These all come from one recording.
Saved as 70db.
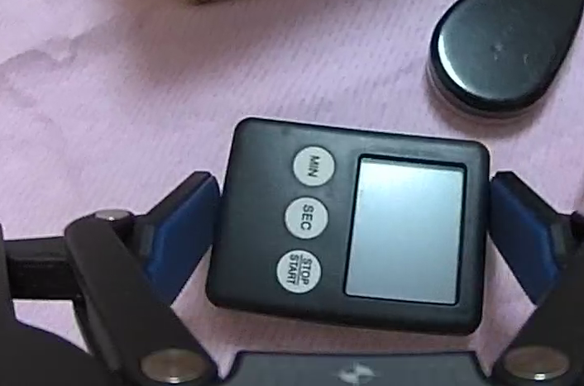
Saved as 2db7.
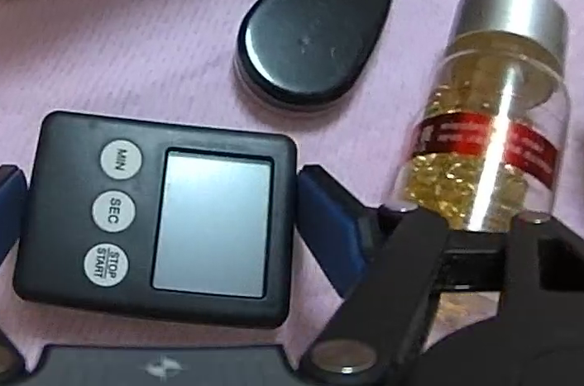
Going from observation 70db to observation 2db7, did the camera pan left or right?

Right

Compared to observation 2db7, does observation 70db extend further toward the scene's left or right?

Left

